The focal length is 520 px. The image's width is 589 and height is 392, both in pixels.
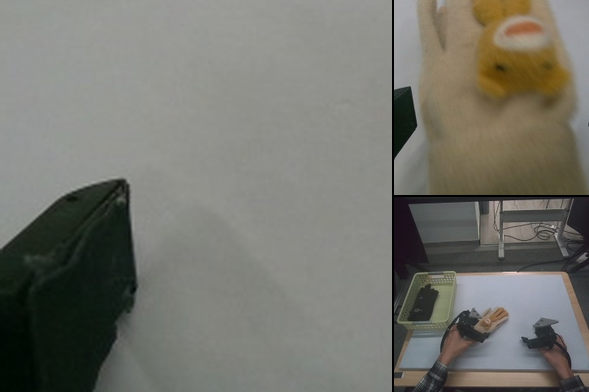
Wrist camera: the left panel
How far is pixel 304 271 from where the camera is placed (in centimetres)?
10.3

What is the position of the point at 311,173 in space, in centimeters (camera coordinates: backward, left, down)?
(-11.2, -2.6, -0.5)

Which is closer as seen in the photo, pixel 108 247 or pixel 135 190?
pixel 108 247

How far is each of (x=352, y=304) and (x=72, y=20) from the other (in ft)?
0.342

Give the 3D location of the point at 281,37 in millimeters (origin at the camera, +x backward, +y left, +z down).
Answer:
(-131, -22, -41)

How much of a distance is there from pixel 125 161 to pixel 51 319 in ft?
0.194

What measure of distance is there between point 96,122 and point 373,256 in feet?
0.234

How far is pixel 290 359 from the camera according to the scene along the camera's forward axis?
0.316 feet

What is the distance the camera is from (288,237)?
4.21 inches

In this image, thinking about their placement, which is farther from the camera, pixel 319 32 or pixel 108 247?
pixel 319 32

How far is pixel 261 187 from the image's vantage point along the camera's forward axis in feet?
0.372

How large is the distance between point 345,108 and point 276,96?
1.7 cm

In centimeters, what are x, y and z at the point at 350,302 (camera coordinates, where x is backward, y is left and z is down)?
(-9.9, -3.0, 2.1)

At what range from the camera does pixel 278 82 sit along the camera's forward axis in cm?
12.5

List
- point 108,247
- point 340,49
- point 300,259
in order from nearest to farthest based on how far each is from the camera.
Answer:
point 108,247, point 300,259, point 340,49

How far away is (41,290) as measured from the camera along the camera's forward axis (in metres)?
0.066

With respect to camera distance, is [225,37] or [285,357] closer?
[285,357]

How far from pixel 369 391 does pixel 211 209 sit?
48mm

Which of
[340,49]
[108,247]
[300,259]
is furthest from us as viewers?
[340,49]

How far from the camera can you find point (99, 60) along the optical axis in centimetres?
13.7

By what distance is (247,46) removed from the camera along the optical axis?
0.132 metres

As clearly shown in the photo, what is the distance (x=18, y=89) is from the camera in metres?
0.138
